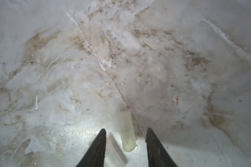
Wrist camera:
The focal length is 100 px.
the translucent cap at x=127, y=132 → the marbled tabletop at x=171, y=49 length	9.9 cm
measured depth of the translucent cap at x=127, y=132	11.4 cm
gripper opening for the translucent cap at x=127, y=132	1.7 cm
